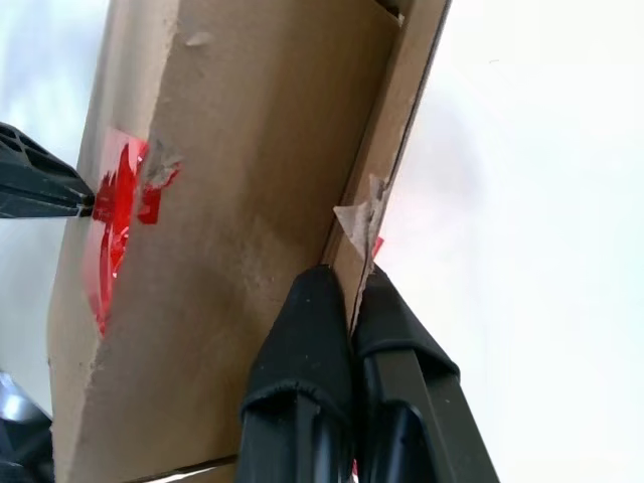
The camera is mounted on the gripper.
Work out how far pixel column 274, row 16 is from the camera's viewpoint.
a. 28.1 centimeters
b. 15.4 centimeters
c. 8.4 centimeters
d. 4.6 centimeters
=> c.
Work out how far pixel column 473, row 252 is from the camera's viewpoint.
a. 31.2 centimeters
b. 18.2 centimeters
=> b.
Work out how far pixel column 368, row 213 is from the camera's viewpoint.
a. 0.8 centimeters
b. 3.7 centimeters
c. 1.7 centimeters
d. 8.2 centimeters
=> d.
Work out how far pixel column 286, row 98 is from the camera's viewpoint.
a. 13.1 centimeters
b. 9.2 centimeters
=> b.
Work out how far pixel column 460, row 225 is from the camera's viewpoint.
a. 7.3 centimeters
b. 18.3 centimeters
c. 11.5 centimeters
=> b.
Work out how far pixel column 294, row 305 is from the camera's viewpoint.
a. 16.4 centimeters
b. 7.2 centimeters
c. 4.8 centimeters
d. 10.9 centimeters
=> b.
